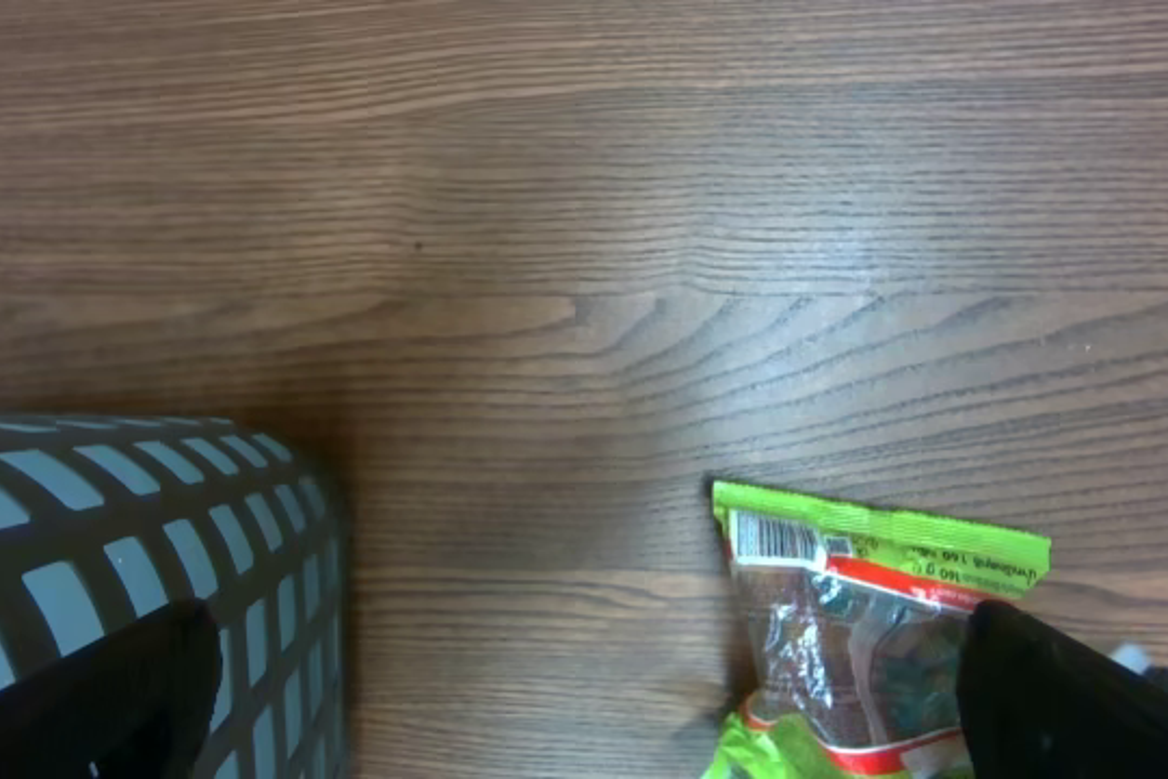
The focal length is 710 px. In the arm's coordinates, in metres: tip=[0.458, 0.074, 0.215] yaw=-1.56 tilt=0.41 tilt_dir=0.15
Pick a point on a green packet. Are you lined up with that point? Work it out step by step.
Green packet: at (866, 581)
Spot straight below the gripper: (604, 443)
Gap right in the picture: about 0.114 m
Gap up in the picture: about -0.055 m
Picture right, in the arm's axes = (cos(yaw), sin(yaw)) = (cos(-1.56), sin(-1.56)) = (0.011, -1.000)
Picture up, in the arm's axes = (-sin(yaw), cos(yaw)) = (1.000, 0.011)
Move = gap right * picture right + gap up * picture up = 0.114 * (0.011, -1.000) + (-0.055) * (1.000, 0.011) = (-0.054, -0.115) m
Target = tip + move = (0.458, 0.074) + (-0.054, -0.115) = (0.404, -0.041) m
Length of the move = sqrt((-0.054)^2 + (-0.115)^2) = 0.127 m
Lined up (within 0.02 m)? 0.127 >= 0.02, so no
